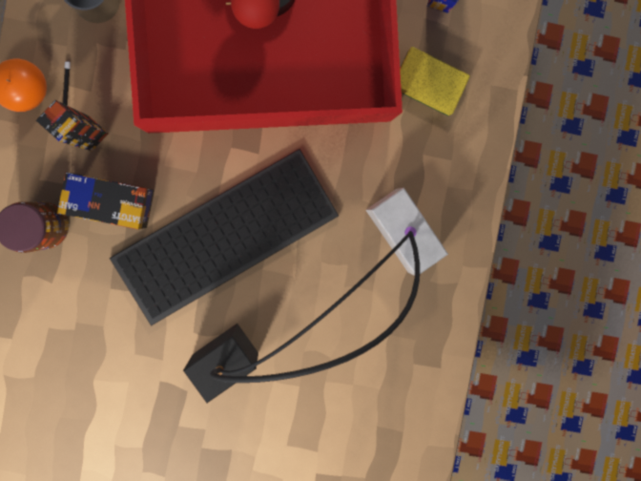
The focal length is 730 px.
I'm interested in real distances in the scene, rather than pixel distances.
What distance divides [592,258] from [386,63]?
3.544 ft

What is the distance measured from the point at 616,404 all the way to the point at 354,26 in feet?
4.481

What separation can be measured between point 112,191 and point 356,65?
444 mm

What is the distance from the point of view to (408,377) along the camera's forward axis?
48.96 inches

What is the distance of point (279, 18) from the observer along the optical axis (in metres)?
1.201

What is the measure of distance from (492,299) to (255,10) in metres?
1.157

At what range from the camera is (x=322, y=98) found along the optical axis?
121.1cm

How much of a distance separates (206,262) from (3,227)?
30.5 centimetres

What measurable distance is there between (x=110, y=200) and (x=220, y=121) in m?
0.211

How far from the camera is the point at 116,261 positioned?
3.917 feet

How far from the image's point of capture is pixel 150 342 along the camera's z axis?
1.217m

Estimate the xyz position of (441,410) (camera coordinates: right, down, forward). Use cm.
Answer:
(20.9, 29.5, 124.9)

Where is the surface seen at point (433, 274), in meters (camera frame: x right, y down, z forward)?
(0.194, 0.058, 1.238)

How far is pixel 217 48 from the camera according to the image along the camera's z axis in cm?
119.8

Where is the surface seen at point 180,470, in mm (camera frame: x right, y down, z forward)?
(-234, 386, 1229)

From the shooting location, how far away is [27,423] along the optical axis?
1212mm

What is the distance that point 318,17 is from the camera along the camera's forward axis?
3.951 ft

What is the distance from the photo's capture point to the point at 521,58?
122.9 cm
